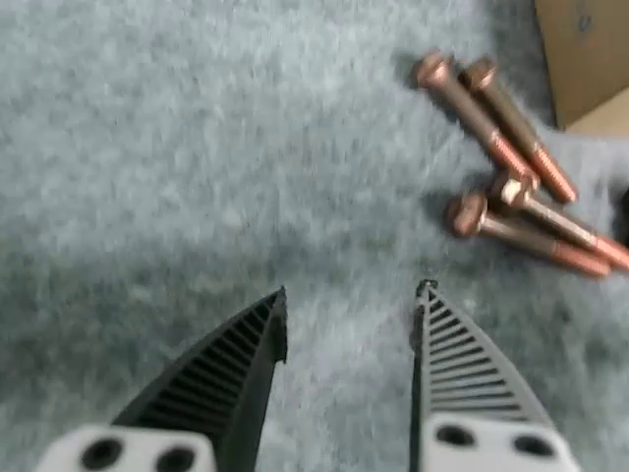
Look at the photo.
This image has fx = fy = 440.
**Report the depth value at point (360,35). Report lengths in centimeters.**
About 20.6 cm.

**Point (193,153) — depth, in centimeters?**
Somewhere near 17.4 cm.

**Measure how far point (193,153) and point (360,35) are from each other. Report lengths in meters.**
Around 0.097 m.

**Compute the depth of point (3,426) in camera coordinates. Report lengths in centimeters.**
Roughly 13.6 cm.

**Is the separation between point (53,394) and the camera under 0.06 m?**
No

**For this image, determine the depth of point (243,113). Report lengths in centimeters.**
Looks like 18.3 cm.

